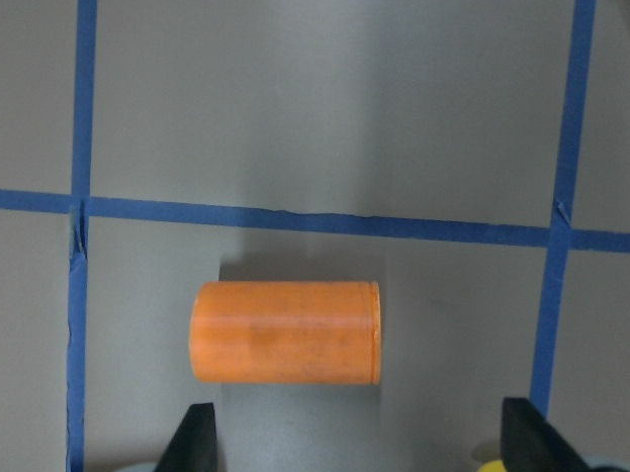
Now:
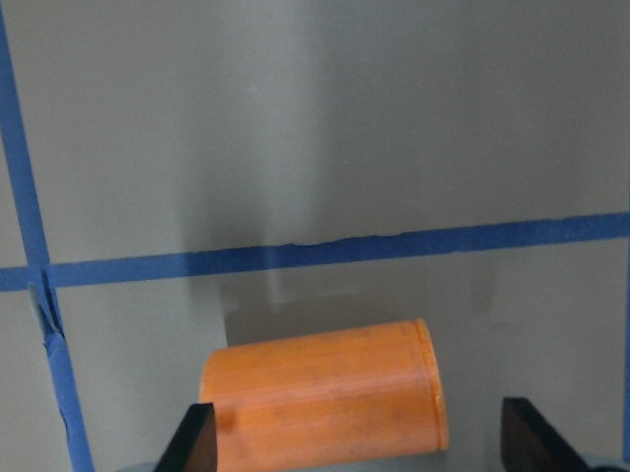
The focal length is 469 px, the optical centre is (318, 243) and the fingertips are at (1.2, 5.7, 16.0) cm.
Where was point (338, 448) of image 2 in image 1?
[293, 364]
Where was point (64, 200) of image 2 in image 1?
[112, 148]
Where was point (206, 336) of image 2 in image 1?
[203, 271]
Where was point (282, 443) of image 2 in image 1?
[250, 356]
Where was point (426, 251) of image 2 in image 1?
[389, 233]
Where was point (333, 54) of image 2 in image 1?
[352, 67]
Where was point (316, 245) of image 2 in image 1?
[303, 214]
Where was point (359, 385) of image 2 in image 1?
[318, 318]
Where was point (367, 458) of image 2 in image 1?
[315, 378]
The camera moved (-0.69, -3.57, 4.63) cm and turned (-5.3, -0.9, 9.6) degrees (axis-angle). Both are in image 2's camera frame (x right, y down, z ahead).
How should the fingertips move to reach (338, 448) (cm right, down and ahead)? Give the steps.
Match in image 1: (293, 364)
Lens distortion: small
Without the rotation = (293, 364) rotated by (5.3, 0.9, -9.6) degrees = (317, 321)
Parallax in y = 321 - 448 = -127 px
Pixels from centre = 321 - 243 = 78 px
Depth = (focal length × move down - pixels from centre × move ahead) / parallax = (469 × (-3.57) - 78 × 4.63) / (-127) = (-1674.33 - 361.14) / (-127) = -2035.47 / (-127) = 16.0 cm
Right of the camera = (x - centre x) × depth / focal length = (338 - 318) × 16.0 / 469 = 0.7 cm
Down from the camera = (y - centre y) × depth / focal length = (448 - 243) × 16.0 / 469 = 7.0 cm
Offset = (right, down, depth) - fingertips = (0.7, 7.0, 16.0) - (1.2, 5.7, 16.0) = (-0.5, 1.3, 0.0) cm
Between the fingers? maybe
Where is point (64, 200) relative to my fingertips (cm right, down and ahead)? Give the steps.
Match in image 1: (112, 148)
Lens distortion: small
Without the rotation = (112, 148) rotated by (5.3, 0.9, -9.6) degrees = (100, 139)
Parallax in y = 139 - 200 = -61 px
Pixels from centre = 139 - 243 = -104 px
Depth = (focal length × move down - pixels from centre × move ahead) / parallax = (469 × (-3.57) - (-104) × 4.63) / (-61) = (-1674.33 - (-481.52)) / (-61) = -1192.81 / (-61) = 19.6 cm
Right of the camera = (x - centre x) × depth / focal length = (64 - 318) × 19.6 / 469 = -10.6 cm
Down from the camera = (y - centre y) × depth / focal length = (200 - 243) × 19.6 / 469 = -1.8 cm
Offset = (right, down, depth) - fingertips = (-10.6, -1.8, 19.6) - (1.2, 5.7, 16.0) = (-11.8, -7.5, 3.6) cm
Between the fingers? no
